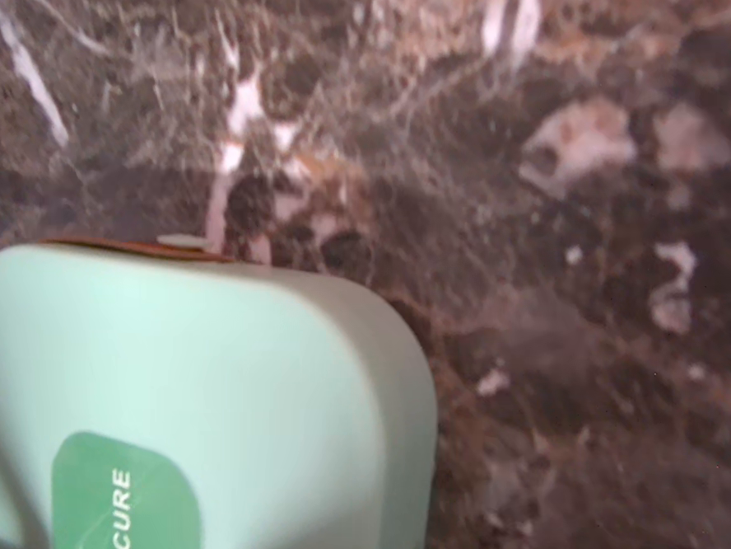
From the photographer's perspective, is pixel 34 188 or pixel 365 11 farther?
pixel 34 188

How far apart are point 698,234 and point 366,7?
2.68 inches

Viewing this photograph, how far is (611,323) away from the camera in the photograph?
0.308 ft

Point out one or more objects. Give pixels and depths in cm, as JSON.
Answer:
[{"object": "darker green label reading MANICURE", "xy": [125, 538], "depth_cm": 9.8}]

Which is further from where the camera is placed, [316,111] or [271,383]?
[316,111]

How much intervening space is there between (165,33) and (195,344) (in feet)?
0.251

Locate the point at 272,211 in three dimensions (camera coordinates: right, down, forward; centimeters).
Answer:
(-2.0, -1.2, 11.9)

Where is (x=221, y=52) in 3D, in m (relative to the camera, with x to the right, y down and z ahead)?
(-0.032, -0.045, 0.123)

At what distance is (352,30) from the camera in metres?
0.110

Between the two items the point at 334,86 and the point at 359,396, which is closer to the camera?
the point at 359,396

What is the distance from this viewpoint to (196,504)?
90mm

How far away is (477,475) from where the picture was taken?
103 millimetres

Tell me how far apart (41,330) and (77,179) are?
5.3 cm

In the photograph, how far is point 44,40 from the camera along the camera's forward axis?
0.475 ft

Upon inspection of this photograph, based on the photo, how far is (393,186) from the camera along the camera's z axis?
4.25 inches

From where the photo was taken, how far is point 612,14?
0.306 feet

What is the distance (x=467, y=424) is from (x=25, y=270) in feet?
0.291

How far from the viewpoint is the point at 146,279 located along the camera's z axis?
3.64 inches
